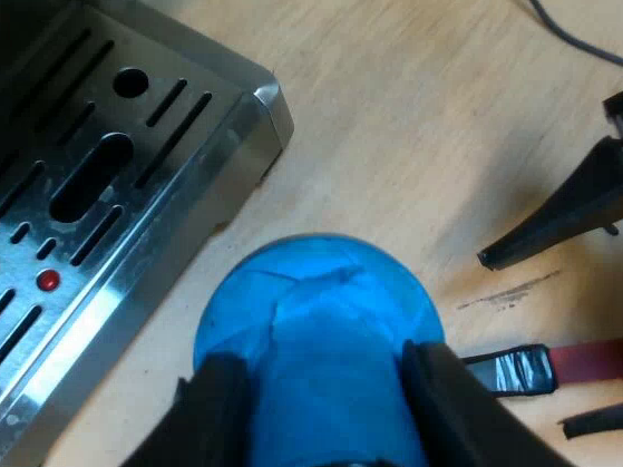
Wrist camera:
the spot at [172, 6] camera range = 45.4 cm
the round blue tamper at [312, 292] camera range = 11.8 cm
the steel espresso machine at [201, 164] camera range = 34.7 cm
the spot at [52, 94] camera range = 35.7 cm
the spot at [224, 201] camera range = 36.8 cm
